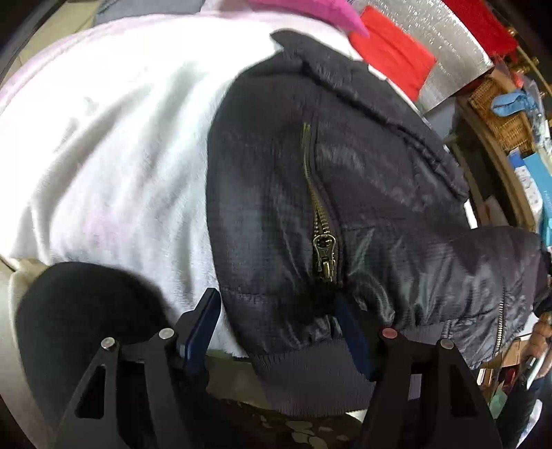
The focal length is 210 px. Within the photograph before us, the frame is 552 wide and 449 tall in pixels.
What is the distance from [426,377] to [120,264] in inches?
6.40

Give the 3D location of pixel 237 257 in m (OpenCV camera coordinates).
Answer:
(-0.022, 0.012, 0.120)

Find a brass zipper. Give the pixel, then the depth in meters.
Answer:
(323,242), 0.127 meters

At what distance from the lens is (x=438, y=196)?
247 mm

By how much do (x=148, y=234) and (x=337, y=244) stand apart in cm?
11.5

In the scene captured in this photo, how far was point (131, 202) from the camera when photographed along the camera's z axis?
0.107 meters

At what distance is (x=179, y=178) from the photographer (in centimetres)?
12.4

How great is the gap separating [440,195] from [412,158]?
77mm

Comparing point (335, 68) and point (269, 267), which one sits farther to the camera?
point (335, 68)

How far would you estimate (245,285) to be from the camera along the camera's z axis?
120 millimetres

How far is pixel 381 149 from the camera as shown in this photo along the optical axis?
203 millimetres

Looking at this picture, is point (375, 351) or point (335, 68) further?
point (335, 68)

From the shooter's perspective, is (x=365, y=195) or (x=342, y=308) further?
(x=365, y=195)

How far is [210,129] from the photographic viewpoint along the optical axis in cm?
13.7

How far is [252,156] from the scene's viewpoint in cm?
13.0

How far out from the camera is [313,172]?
0.142 metres

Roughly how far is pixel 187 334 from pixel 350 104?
29.4 cm

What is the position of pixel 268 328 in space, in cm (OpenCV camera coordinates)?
(-0.4, 5.6, 12.3)

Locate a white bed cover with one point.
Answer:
[104,138]

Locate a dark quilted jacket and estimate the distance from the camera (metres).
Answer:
[345,180], 0.153 metres
